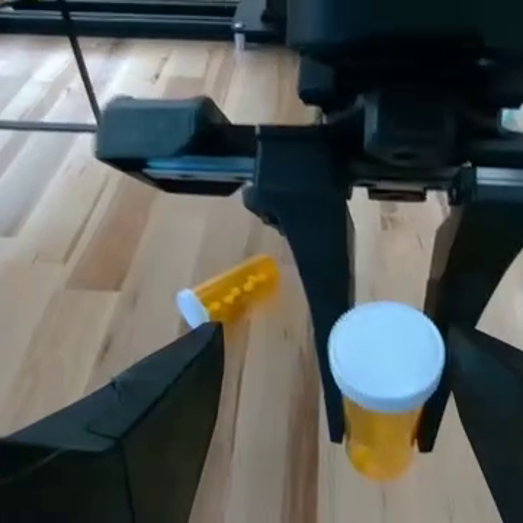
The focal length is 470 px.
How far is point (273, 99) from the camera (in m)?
0.480
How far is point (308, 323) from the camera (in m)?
0.299
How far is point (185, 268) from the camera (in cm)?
32.8
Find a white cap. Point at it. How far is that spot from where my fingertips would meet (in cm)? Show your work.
Where the fingertips would meet: pixel (346, 347), depth ~ 11.0 cm
White cap: pixel (384, 339), depth ~ 11.1 cm
Ahead = object depth - fingertip depth = 11.1 - 11.0 = 0.1 cm
Right of the fingertips ~ 0.9 cm
Down from the fingertips ~ -0.2 cm
Distance = sqrt(ahead**2 + right**2 + down**2) = sqrt(0.1**2 + 0.9**2 + (-0.2)**2) = 0.9 cm
